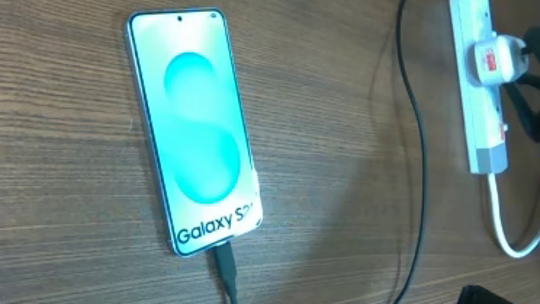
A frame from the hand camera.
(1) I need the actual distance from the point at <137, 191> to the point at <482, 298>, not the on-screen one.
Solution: 21.0 cm.
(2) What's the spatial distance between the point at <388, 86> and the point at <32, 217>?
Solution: 32.9 cm.
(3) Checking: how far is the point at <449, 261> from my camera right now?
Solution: 51.2 cm.
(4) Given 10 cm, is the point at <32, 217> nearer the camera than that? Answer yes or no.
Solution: No.
